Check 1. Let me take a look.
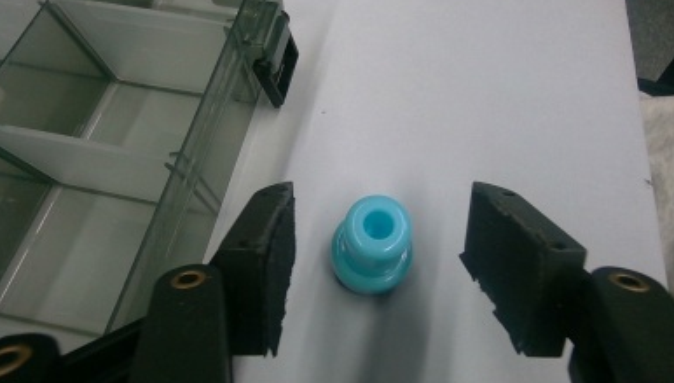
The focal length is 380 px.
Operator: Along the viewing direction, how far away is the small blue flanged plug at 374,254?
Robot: The camera is 96 millimeters from the small blue flanged plug at 374,254.
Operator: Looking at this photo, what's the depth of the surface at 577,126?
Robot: Its depth is about 153 millimeters.
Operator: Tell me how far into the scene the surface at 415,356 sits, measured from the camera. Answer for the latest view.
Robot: 122 millimeters, roughly.
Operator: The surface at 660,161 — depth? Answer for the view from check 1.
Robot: It's roughly 225 millimeters from the lens.
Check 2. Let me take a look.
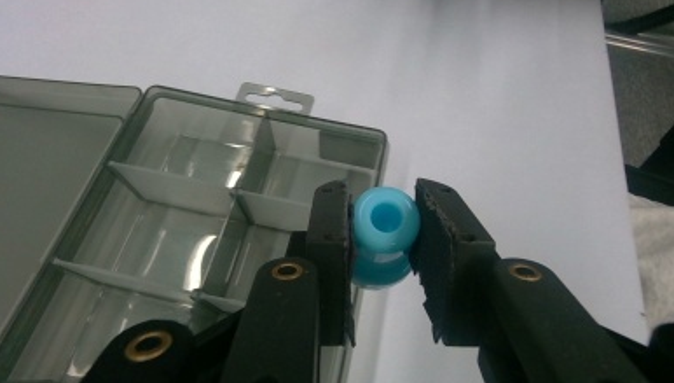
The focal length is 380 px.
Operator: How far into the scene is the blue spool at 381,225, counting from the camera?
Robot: Maybe 89 millimeters.
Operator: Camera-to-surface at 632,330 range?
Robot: 197 millimeters, roughly.
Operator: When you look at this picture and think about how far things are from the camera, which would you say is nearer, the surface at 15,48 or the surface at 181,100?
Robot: the surface at 181,100
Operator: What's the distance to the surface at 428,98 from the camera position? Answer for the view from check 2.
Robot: Somewhere near 260 millimeters.
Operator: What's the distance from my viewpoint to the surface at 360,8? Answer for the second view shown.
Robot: 298 millimeters, roughly.
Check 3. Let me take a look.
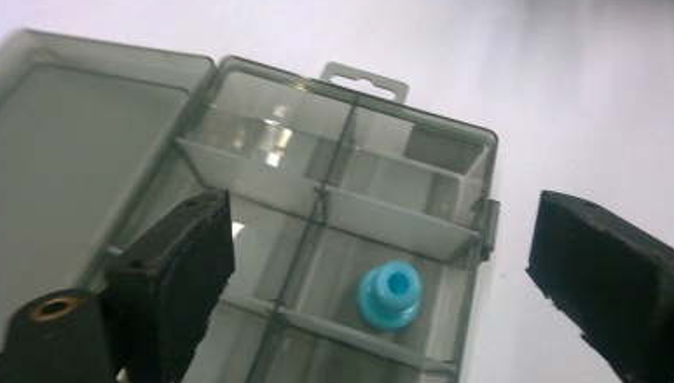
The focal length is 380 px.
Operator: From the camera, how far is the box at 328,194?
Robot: 153 millimeters, roughly.
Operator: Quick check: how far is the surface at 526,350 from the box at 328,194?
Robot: It's about 113 millimeters.
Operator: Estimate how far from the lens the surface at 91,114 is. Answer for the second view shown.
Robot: About 227 millimeters from the camera.
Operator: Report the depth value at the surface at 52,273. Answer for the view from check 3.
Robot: It's about 174 millimeters away.
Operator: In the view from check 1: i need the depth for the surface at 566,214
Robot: The surface at 566,214 sits about 139 millimeters away.
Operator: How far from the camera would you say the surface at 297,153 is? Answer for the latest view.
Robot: 205 millimeters or so.
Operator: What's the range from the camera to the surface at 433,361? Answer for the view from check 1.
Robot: It's roughly 121 millimeters from the lens.
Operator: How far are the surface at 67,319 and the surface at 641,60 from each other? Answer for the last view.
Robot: 324 millimeters or so.
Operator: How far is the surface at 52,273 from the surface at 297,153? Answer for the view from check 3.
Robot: Approximately 125 millimeters.
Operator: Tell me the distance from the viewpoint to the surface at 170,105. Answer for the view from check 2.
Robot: About 212 millimeters from the camera.
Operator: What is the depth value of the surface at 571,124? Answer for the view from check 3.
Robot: Approximately 219 millimeters.
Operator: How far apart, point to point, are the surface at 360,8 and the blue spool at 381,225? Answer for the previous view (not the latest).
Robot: approx 259 millimeters
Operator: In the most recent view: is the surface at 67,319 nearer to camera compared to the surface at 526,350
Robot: Yes
